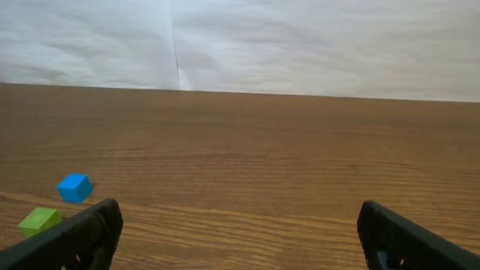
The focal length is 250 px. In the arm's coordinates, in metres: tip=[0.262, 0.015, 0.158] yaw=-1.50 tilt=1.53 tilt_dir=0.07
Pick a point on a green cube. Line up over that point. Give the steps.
Green cube: pixel (39, 220)
Going straight down, the gripper lands: below the image
Error right in the image ≈ -0.223 m
Error up in the image ≈ 0.110 m
Image right, in the arm's axes = (cos(yaw), sin(yaw)) = (cos(-1.50), sin(-1.50)) = (0.071, -0.997)
Image up, in the arm's axes = (-sin(yaw), cos(yaw)) = (0.997, 0.071)
Move = error right · image right + error up · image up = -0.223 · (0.071, -0.997) + 0.110 · (0.997, 0.071) = (0.094, 0.230) m
New position = tip + move = (0.262, 0.015) + (0.094, 0.230) = (0.356, 0.245) m
Distance to move = √(0.094² + 0.230²) = 0.248 m
Already lined up (within 0.02 m)? 0.248 ≥ 0.02, so no
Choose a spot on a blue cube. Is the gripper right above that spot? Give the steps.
Blue cube: pixel (74, 187)
Going straight down, the gripper lands: below the image
Error right in the image ≈ -0.218 m
Error up in the image ≈ 0.166 m
Image right, in the arm's axes = (cos(yaw), sin(yaw)) = (cos(-1.50), sin(-1.50)) = (0.071, -0.997)
Image up, in the arm's axes = (-sin(yaw), cos(yaw)) = (0.997, 0.071)
Move = error right · image right + error up · image up = -0.218 · (0.071, -0.997) + 0.166 · (0.997, 0.071) = (0.150, 0.229) m
New position = tip + move = (0.262, 0.015) + (0.150, 0.229) = (0.412, 0.244) m
Distance to move = √(0.150² + 0.229²) = 0.274 m
Lined up (within 0.02 m)? 0.274 ≥ 0.02, so no
